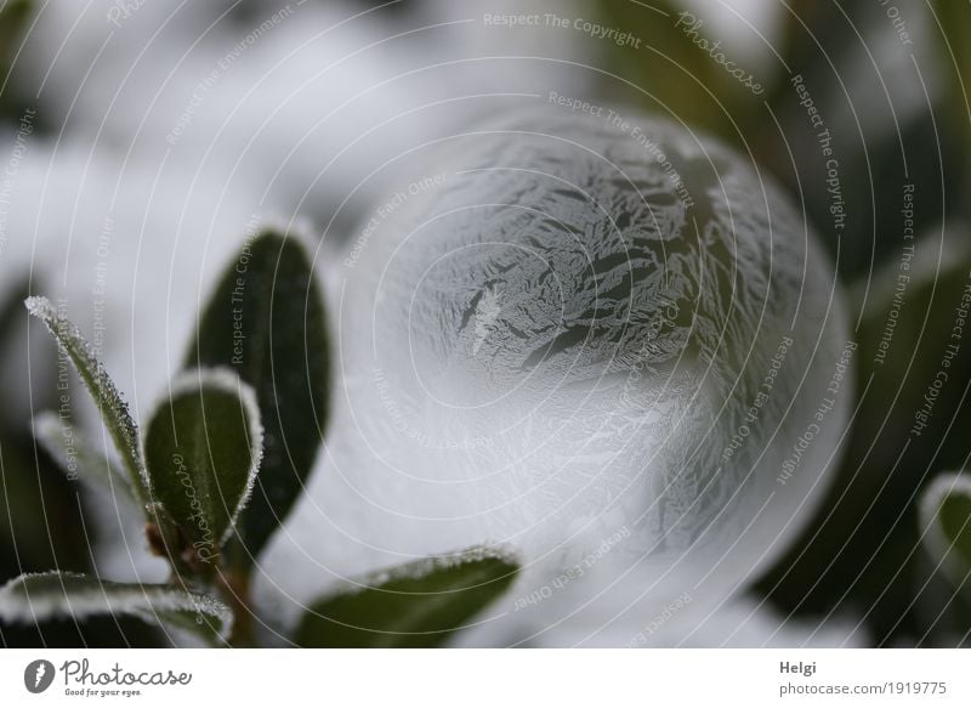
How far is the green leaf at (273, 366) from me, looking through this camera? -> Approximately 95 mm
Using depth, how far is point (846, 434) from the green leaf at (273, 366)? -> Approximately 46 mm
Estimate depth: point (481, 469). -> Approximately 101 mm
Is distance camera to point (846, 434) smaller than 40 mm? -> No
Report the depth value at point (312, 465). -> Approximately 95 mm
What's the z-distance of point (350, 179) from the camera? -> Approximately 101 mm
